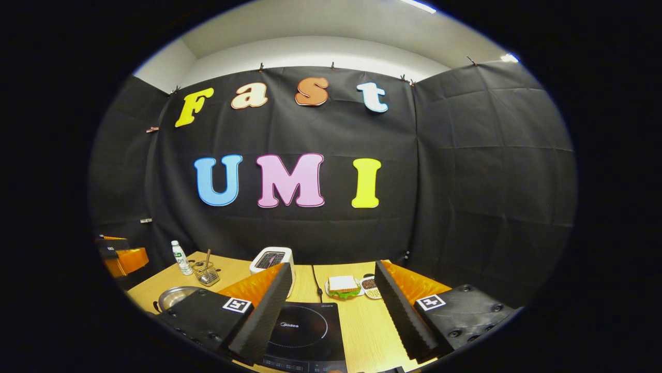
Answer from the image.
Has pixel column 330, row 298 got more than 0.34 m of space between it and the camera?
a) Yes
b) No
a)
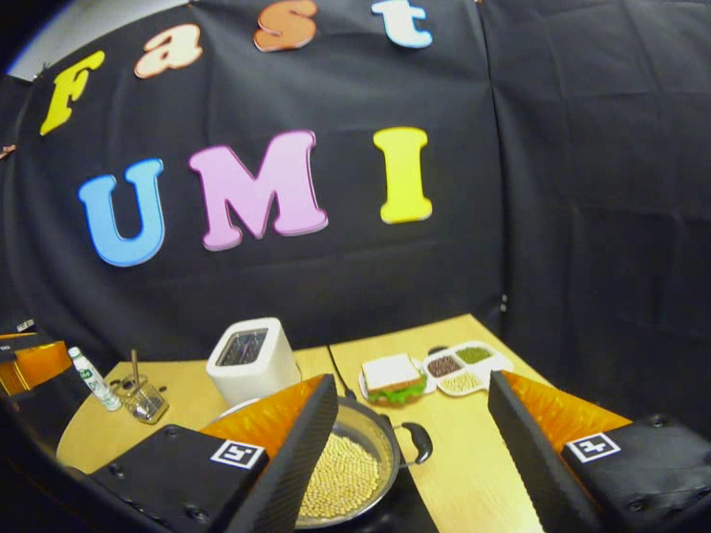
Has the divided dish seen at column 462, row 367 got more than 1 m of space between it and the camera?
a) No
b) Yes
a)
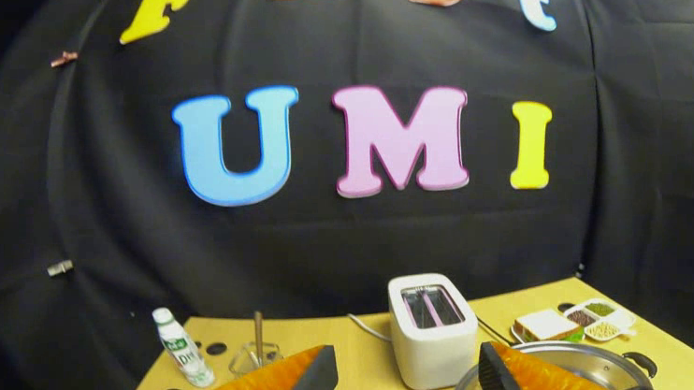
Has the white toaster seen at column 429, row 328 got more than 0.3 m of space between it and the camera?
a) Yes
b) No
a)
